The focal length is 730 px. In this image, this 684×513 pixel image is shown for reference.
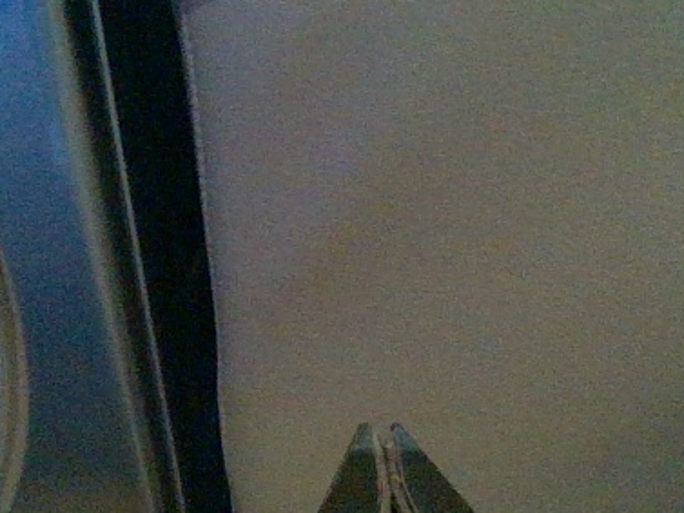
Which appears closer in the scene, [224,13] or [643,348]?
[224,13]

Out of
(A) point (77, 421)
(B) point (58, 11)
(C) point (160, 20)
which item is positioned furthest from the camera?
(A) point (77, 421)

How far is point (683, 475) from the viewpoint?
345mm

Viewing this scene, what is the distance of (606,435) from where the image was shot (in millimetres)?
330

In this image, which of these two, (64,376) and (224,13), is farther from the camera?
(64,376)

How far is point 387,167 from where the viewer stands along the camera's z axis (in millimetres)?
264

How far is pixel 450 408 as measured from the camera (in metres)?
0.320

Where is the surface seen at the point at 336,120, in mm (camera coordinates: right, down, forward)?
(-2, -47, 255)

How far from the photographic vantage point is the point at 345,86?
249mm

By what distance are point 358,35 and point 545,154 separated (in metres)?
0.080

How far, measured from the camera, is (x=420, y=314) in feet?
0.968

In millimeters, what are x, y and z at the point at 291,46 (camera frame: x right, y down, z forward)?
(-17, -70, 243)

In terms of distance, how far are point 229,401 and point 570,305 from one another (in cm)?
15.1

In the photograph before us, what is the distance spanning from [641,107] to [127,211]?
0.607ft

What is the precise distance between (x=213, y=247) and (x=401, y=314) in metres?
0.081

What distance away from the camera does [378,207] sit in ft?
0.891

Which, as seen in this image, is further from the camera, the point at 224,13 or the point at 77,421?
the point at 77,421

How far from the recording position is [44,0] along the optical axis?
0.689 feet

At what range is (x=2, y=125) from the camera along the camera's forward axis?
0.227m

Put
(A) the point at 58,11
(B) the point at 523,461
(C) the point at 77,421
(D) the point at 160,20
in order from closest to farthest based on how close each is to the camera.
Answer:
(A) the point at 58,11
(D) the point at 160,20
(C) the point at 77,421
(B) the point at 523,461

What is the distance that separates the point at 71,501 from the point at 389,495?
0.877 ft

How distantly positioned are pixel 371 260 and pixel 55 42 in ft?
0.445

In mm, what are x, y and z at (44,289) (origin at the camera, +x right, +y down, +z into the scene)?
(-108, 12, 256)
